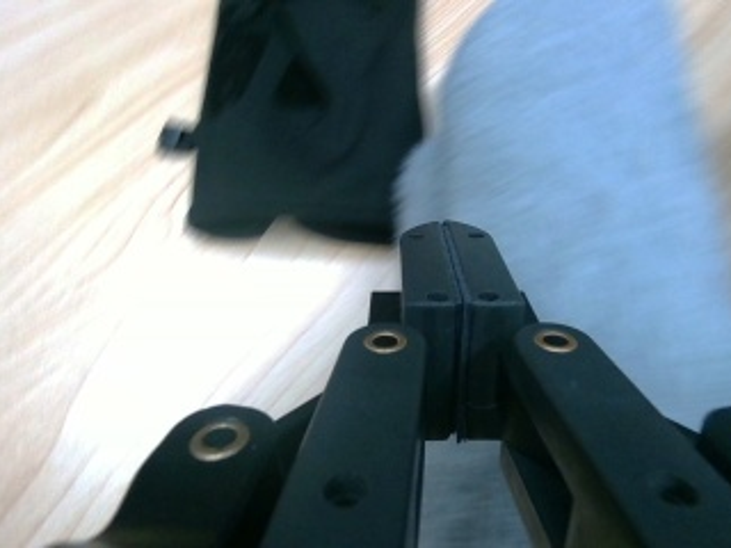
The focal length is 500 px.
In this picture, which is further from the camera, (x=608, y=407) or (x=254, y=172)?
(x=254, y=172)

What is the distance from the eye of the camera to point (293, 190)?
0.183 metres

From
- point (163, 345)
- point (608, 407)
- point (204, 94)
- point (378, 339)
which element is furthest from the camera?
point (204, 94)

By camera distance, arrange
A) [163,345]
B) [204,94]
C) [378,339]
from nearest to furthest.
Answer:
[378,339] → [163,345] → [204,94]

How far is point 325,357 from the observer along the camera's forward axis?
17.6 centimetres

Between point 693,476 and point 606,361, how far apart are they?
2.2 cm

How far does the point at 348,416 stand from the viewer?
61 mm

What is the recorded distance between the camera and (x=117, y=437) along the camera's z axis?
16.8 centimetres

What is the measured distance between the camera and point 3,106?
0.227 meters

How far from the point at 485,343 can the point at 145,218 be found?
16.3 cm

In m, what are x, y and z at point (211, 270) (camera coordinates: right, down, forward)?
(-0.057, -0.001, 0.191)

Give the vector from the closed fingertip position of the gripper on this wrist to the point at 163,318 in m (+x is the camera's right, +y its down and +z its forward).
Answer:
(-0.092, 0.014, 0.074)

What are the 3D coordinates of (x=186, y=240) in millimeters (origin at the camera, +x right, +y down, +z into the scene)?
(-68, -13, 197)

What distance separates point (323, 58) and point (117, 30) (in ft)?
0.352

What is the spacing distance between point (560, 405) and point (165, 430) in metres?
0.145

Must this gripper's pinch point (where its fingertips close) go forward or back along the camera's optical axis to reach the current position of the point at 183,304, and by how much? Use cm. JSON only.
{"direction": "forward", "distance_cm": 7.6}

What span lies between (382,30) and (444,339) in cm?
18.5

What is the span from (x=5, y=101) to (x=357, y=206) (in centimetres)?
16.7

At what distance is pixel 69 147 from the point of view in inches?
8.53

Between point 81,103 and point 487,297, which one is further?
point 81,103

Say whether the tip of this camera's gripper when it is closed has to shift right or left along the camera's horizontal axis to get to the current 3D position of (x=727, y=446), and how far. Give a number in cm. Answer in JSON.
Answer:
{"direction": "right", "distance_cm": 2.2}

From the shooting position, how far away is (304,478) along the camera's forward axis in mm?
53

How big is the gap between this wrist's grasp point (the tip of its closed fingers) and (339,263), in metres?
0.086

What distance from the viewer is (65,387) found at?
17.5 centimetres

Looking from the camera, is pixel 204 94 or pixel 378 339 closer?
pixel 378 339

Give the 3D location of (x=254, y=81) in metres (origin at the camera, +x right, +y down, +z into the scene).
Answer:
(-0.044, -0.078, 0.204)

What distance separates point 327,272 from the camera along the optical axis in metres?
0.189
